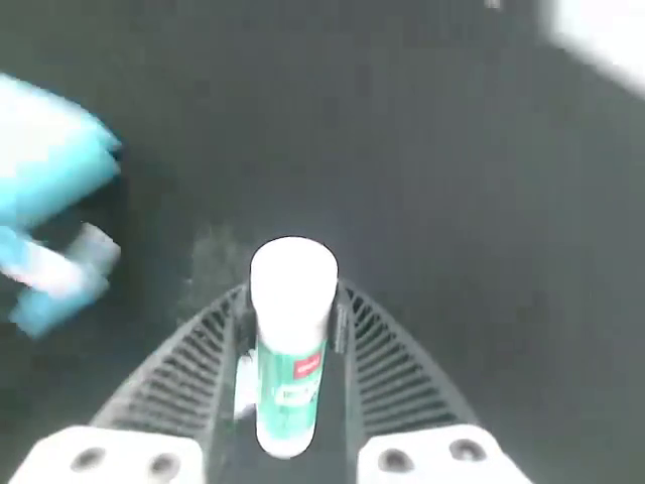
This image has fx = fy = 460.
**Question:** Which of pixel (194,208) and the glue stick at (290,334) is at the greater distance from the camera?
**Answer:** Pixel (194,208)

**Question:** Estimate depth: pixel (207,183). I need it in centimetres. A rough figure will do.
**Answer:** Approx. 31 cm

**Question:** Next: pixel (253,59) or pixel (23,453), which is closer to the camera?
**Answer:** Pixel (23,453)

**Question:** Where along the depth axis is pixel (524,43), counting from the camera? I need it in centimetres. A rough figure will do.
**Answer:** Approx. 40 cm

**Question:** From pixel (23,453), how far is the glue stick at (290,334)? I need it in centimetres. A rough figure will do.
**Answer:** Approx. 22 cm

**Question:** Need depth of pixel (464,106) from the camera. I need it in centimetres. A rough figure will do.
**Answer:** Approx. 37 cm

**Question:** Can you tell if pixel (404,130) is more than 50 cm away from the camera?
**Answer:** No

